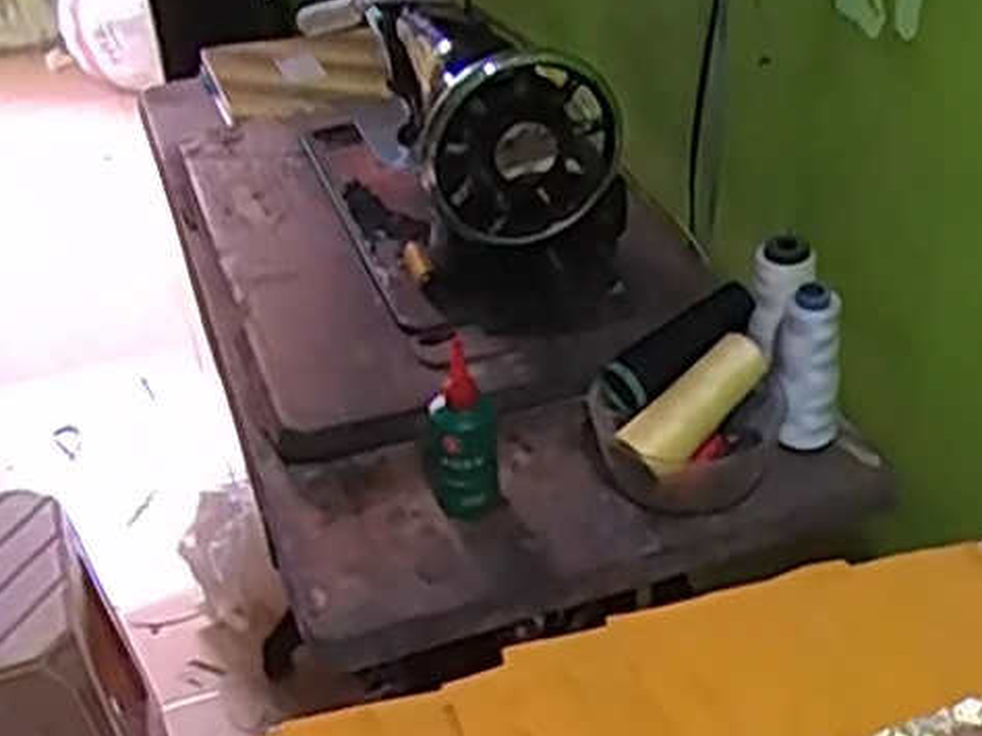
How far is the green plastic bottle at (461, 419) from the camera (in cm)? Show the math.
Endpoints: (455, 339), (463, 519)
Real size: about 11.3 cm
Apparent size = sqrt((463 - 455)^2 + (519 - 339)^2) = 180 px
Focal length: about 1360 px
Distance = focal length * real size / apparent size = 1360 * 11.3 / 180 = 85.4 cm
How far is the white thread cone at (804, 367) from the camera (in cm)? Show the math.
Endpoints: (810, 281), (808, 452)
Real size: about 11.0 cm
Apparent size = sqrt((810 - 808)^2 + (452 - 281)^2) = 171 px
Distance = focal length * real size / apparent size = 1360 * 11.0 / 171 = 87.5 cm
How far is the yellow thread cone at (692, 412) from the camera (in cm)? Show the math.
Endpoints: (638, 457), (760, 349)
Real size: about 10.3 cm
Apparent size = sqrt((760 - 638)^2 + (457 - 349)^2) = 163 px
Distance = focal length * real size / apparent size = 1360 * 10.3 / 163 = 85.9 cm
